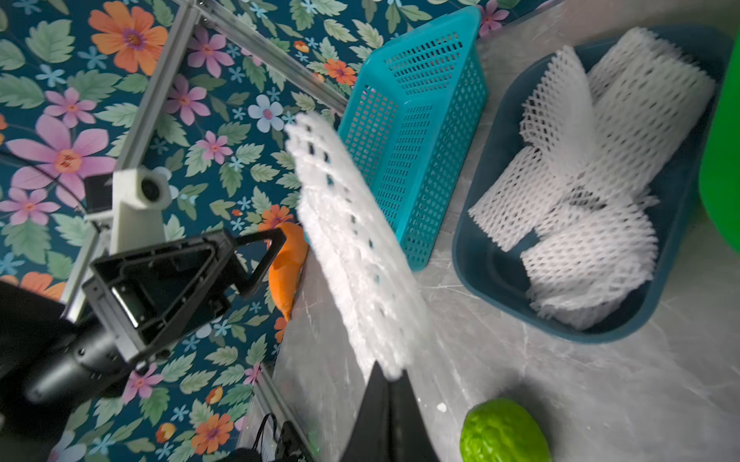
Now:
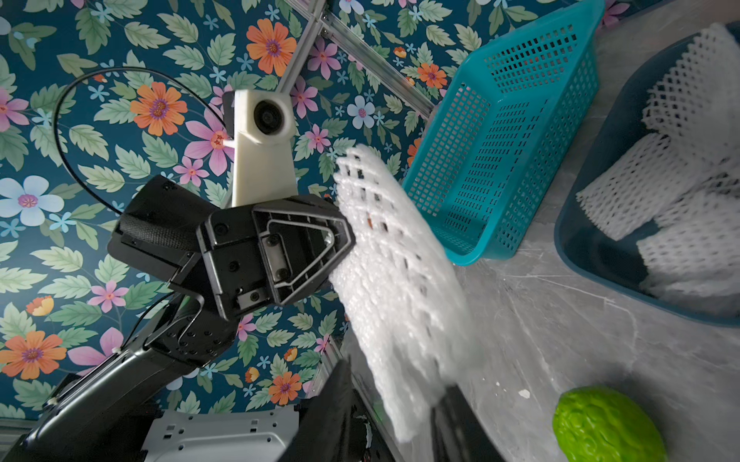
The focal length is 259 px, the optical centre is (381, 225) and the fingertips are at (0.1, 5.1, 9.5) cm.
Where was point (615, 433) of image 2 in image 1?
[507, 453]
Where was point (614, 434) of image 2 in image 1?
[507, 454]
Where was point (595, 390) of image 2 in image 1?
[492, 408]
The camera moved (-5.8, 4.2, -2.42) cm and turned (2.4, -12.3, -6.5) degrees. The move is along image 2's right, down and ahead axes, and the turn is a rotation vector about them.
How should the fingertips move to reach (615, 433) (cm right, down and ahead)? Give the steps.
Match in image 1: (507, 453)
Lens distortion: small
With the camera's turn undone = (507, 453) rotated by (-2.4, 12.3, 6.5) degrees = (558, 525)
Disparity in y = 525 - 433 = 92 px
Pixels from centre = 525 - 225 = 300 px
Depth = (focal length * move down - pixels from centre * move ahead) / disparity = (259 * 4.2 - 300 * (-2.42)) / 92 = (1087.8 - (-726)) / 92 = 1813.8 / 92 = 19.7 cm
Right of the camera: about 17.7 cm
Down from the camera: about 14.8 cm
From the fingertips = (right, down, depth) - fingertips = (17.7, 14.8, 19.7) - (0.1, 5.1, 9.5) = (17.6, 9.7, 10.2) cm
Between the fingers? no
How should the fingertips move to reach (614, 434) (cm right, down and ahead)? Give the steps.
Match in image 1: (507, 454)
Lens distortion: small
With the camera's turn undone = (507, 454) rotated by (-2.4, 12.3, 6.5) degrees = (558, 526)
Disparity in y = 526 - 434 = 92 px
Pixels from centre = 526 - 225 = 301 px
Depth = (focal length * move down - pixels from centre * move ahead) / disparity = (259 * 4.2 - 301 * (-2.42)) / 92 = (1087.8 - (-728.42)) / 92 = 1816.22 / 92 = 19.7 cm
Right of the camera: about 17.7 cm
Down from the camera: about 14.9 cm
From the fingertips = (right, down, depth) - fingertips = (17.7, 14.9, 19.7) - (0.1, 5.1, 9.5) = (17.6, 9.8, 10.2) cm
Between the fingers? no
